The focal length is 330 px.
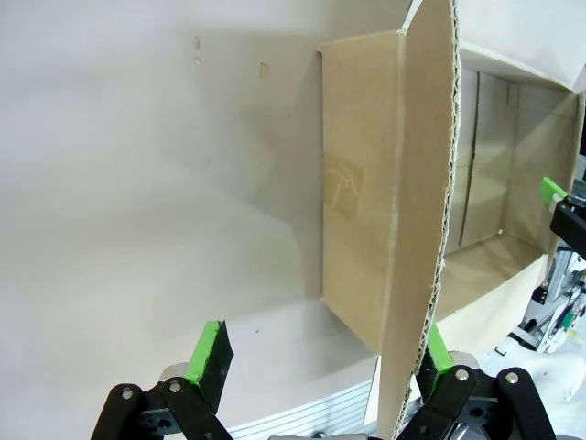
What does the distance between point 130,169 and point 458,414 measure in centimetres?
24.5

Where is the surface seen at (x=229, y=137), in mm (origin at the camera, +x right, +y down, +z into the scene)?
(-50, -69, 252)

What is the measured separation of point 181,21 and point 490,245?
481mm

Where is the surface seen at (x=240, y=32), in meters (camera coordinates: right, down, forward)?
(-0.041, -0.148, 0.225)

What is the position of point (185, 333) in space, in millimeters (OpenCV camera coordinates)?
(-103, 103, 295)

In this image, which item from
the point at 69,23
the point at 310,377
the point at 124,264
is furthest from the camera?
the point at 310,377

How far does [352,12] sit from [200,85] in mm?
154

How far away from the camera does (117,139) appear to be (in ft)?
0.703

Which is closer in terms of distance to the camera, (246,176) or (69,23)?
(69,23)

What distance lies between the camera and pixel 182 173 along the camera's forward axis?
246mm

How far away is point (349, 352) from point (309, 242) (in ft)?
0.611

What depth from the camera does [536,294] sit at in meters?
1.434

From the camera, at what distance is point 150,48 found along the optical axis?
0.659ft

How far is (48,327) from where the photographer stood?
9.08 inches

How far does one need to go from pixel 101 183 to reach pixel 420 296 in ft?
0.736

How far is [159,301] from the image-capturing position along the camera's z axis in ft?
0.894

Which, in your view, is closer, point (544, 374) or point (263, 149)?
point (263, 149)

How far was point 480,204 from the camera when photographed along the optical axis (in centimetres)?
42.6

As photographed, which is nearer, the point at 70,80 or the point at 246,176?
the point at 70,80

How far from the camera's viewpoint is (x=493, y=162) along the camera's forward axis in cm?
41.0

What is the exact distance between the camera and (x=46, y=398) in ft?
0.809

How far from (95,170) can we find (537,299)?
1.948 m

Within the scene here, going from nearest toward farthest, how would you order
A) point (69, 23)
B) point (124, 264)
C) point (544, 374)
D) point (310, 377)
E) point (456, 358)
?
point (456, 358) → point (69, 23) → point (124, 264) → point (310, 377) → point (544, 374)
